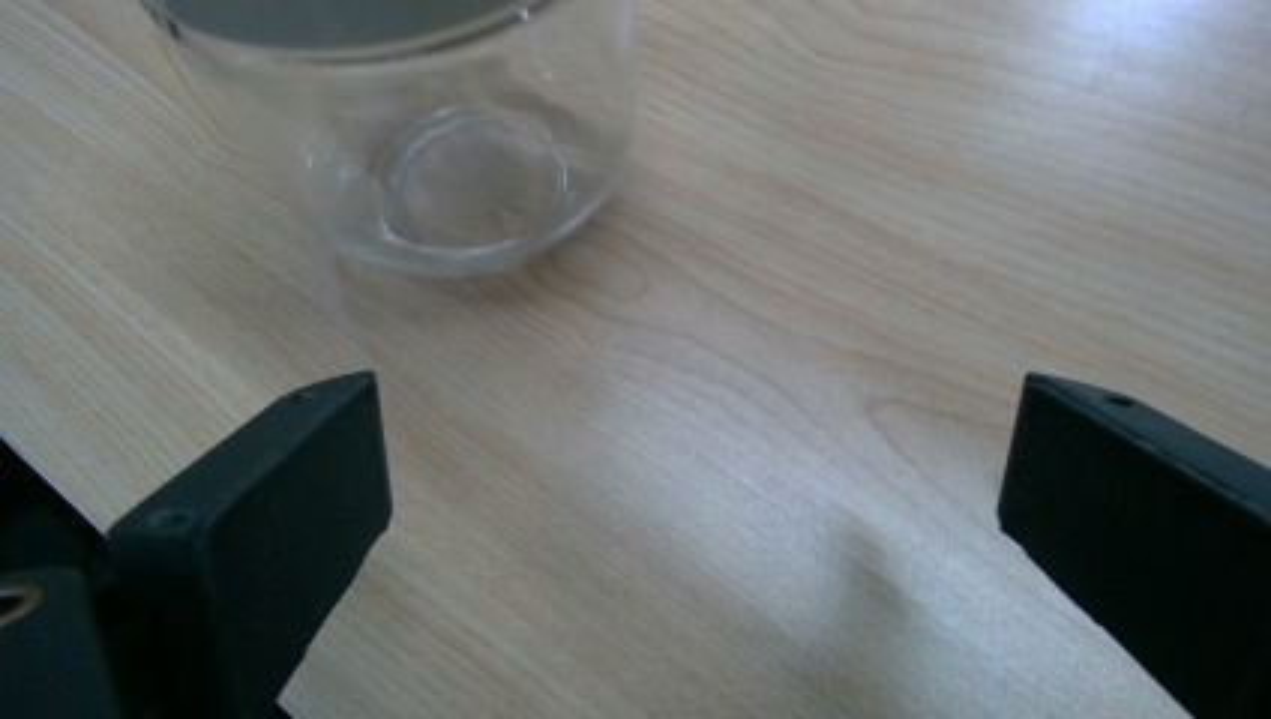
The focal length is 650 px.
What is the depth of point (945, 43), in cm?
18.5
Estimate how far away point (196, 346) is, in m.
0.144
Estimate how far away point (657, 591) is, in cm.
11.8
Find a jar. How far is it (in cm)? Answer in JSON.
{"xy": [421, 163], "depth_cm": 16.2}
